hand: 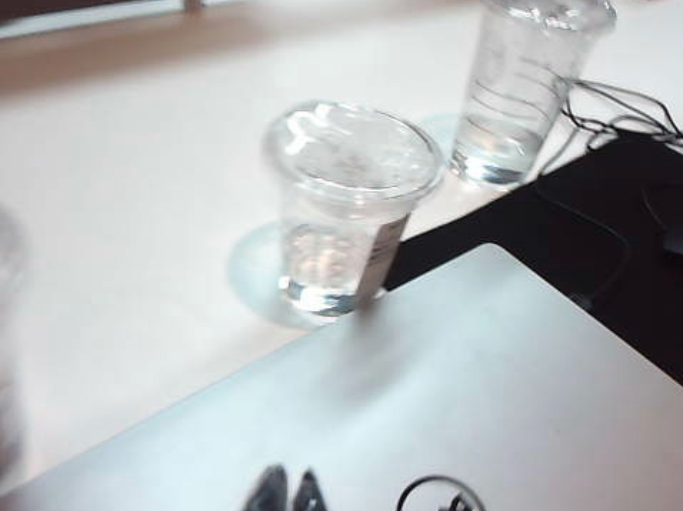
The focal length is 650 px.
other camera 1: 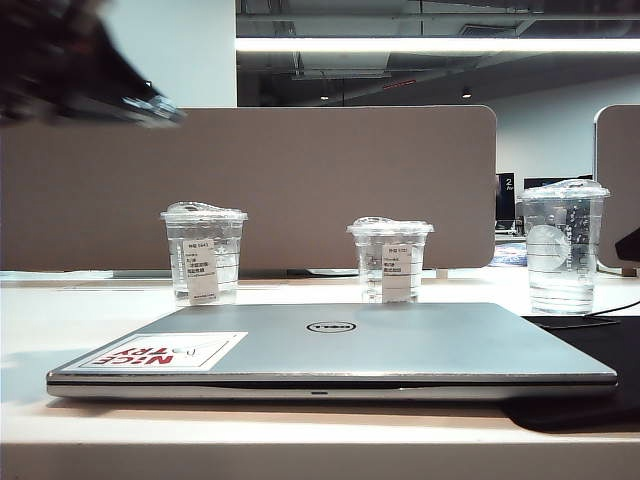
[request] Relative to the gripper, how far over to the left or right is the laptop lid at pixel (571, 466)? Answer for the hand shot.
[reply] right 11.0 cm
